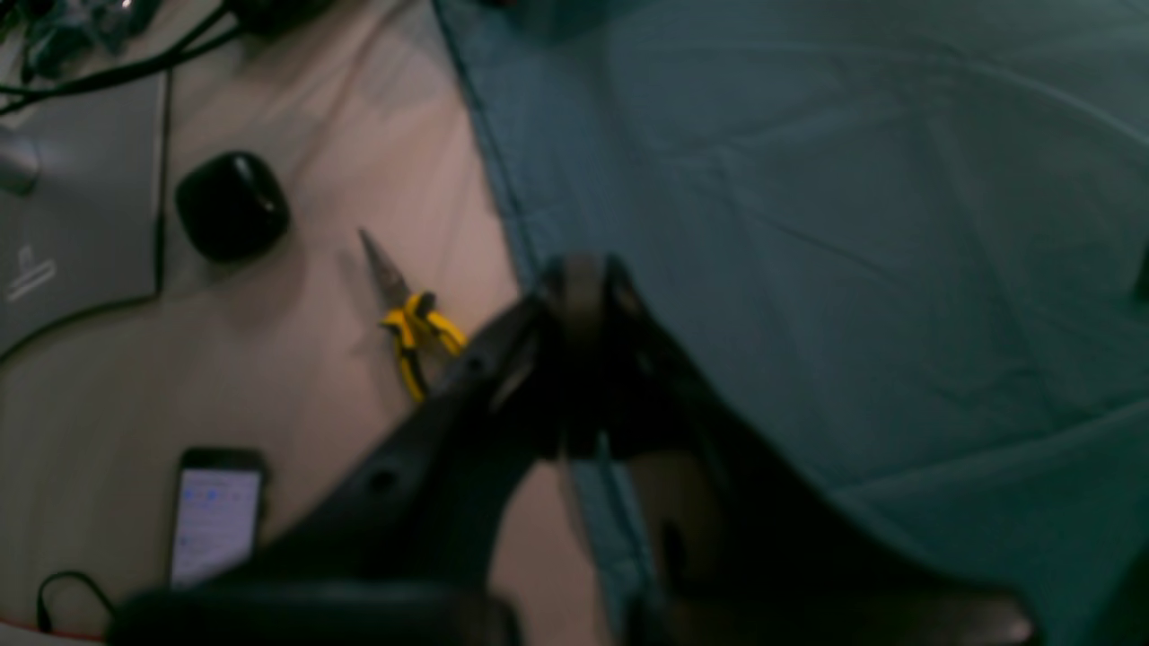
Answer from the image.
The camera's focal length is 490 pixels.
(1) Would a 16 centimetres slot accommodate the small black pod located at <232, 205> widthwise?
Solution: yes
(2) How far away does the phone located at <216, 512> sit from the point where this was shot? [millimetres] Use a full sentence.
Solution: Seen from the camera, the phone located at <216, 512> lies at a depth of 380 millimetres.
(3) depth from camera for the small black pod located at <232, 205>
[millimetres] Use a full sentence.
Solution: From the viewpoint of this photo, the small black pod located at <232, 205> is 375 millimetres away.
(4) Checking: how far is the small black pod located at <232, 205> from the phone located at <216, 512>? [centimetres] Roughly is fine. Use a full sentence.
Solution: Going straight from the small black pod located at <232, 205> to the phone located at <216, 512> covers 24 centimetres.
